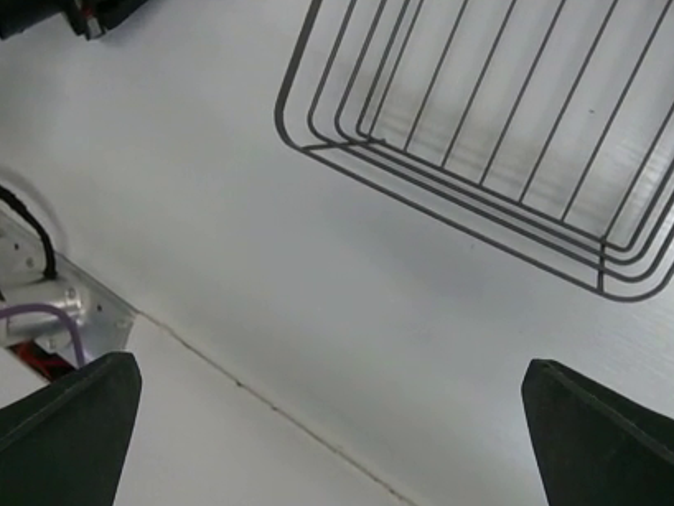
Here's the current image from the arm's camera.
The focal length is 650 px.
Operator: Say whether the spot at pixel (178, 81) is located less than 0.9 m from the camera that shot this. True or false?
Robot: true
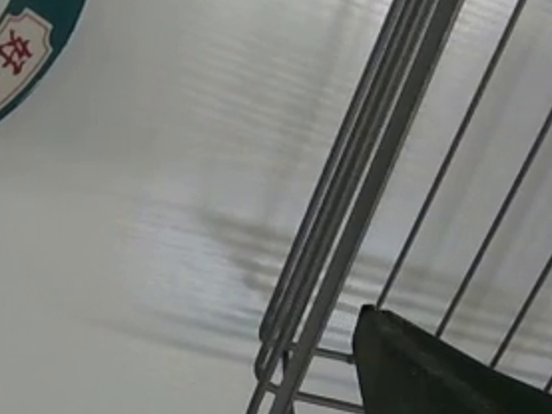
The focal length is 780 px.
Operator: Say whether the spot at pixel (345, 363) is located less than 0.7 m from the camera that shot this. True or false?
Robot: true
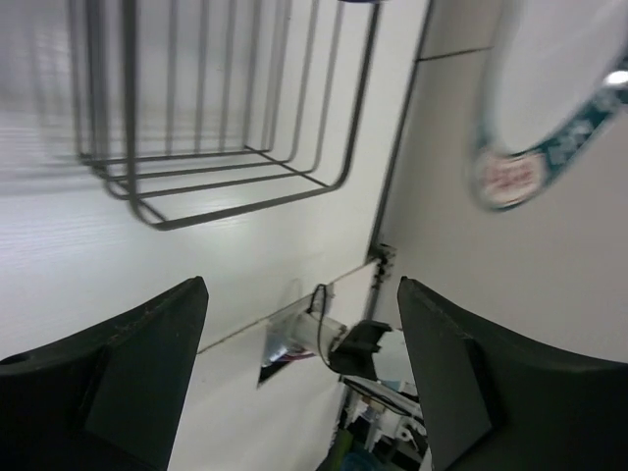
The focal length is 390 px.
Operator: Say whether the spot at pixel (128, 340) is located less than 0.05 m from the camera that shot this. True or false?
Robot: false
